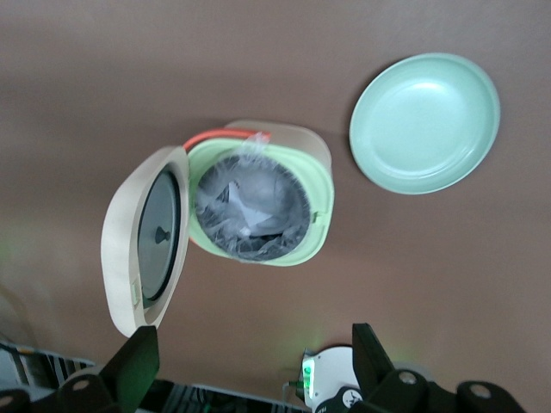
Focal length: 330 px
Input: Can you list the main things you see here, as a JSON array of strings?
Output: ["rice cooker", "plate", "clear plastic", "gripper fingers"]
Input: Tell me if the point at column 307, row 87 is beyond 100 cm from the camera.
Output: no
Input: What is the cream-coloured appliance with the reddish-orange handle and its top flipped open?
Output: a rice cooker
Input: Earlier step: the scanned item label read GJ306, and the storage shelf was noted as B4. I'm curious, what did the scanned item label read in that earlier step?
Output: The scanned item label read GJ306.
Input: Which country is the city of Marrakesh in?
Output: Marrakesh is in Morocco.
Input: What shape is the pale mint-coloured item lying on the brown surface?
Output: round
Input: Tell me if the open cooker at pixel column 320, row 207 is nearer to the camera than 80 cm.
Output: yes
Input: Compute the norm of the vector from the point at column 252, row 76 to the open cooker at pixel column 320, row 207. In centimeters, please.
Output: 23.8 cm
